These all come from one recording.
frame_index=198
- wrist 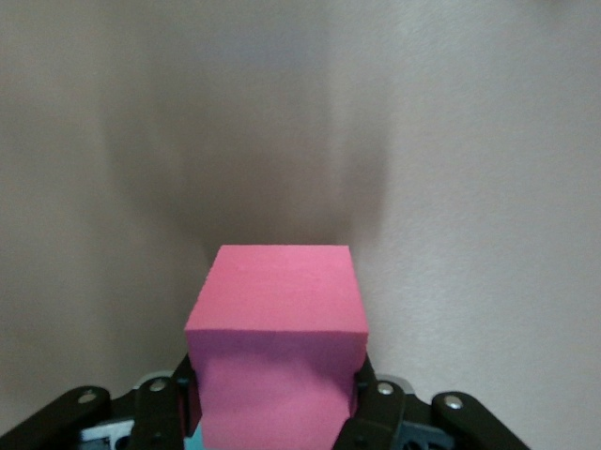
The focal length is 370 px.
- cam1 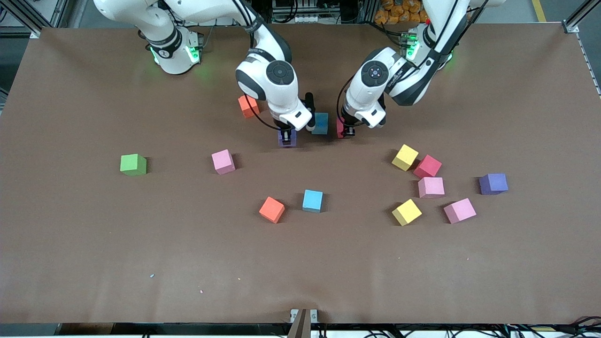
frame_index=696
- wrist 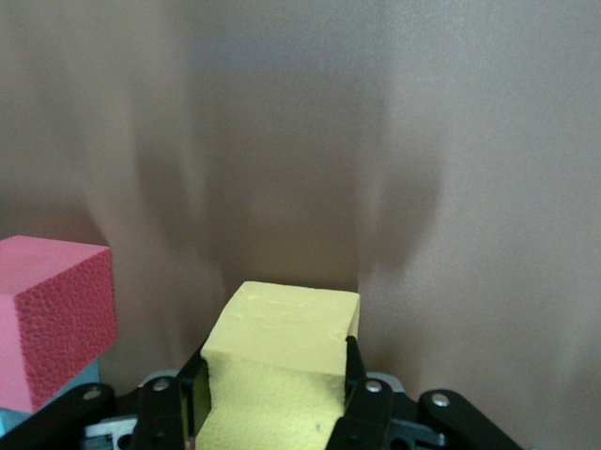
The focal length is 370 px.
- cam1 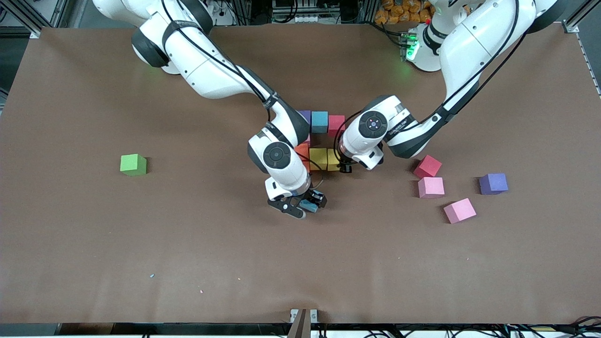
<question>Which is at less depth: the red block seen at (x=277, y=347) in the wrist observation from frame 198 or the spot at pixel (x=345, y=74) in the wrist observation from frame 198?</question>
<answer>the red block seen at (x=277, y=347) in the wrist observation from frame 198</answer>
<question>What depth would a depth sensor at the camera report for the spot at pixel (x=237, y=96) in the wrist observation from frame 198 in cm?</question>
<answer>approximately 18.1 centimetres</answer>
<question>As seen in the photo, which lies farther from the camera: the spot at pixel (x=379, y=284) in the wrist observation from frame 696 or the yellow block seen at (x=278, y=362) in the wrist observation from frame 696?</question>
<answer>the spot at pixel (x=379, y=284) in the wrist observation from frame 696</answer>
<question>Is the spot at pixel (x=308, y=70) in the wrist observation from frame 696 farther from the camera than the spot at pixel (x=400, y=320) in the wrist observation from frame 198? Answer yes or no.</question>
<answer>no</answer>
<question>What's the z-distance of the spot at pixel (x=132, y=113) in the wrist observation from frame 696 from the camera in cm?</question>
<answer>approximately 17.7 centimetres</answer>
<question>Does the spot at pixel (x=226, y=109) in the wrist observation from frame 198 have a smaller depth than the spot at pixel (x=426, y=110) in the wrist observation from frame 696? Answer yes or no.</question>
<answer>no</answer>
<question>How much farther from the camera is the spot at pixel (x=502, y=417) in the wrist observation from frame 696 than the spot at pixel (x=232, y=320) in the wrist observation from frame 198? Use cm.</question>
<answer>7.2 centimetres</answer>
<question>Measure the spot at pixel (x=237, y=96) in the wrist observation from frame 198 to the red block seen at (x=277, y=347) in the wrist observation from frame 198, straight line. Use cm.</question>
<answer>approximately 12.5 centimetres</answer>
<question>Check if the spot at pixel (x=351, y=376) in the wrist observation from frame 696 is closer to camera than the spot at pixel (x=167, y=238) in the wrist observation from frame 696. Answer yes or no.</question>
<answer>yes</answer>
